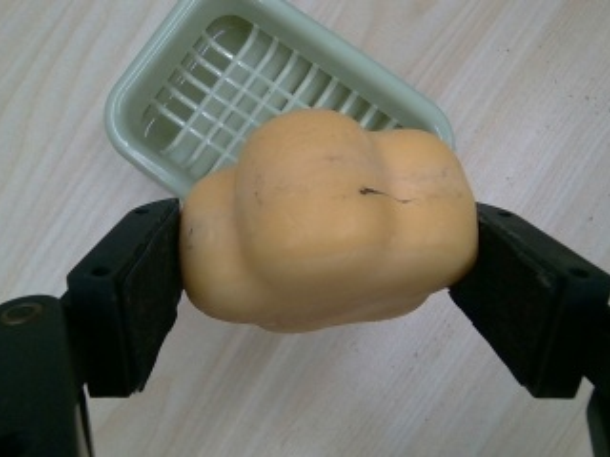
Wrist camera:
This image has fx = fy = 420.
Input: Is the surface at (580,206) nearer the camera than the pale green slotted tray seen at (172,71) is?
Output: no
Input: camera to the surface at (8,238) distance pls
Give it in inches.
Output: approximately 7.0in
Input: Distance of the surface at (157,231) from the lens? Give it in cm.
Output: approximately 7.9cm
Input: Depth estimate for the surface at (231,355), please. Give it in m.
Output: approximately 0.181m
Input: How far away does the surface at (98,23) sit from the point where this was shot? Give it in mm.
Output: approximately 187mm
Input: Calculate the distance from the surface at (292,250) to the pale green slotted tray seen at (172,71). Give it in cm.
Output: approximately 12.8cm
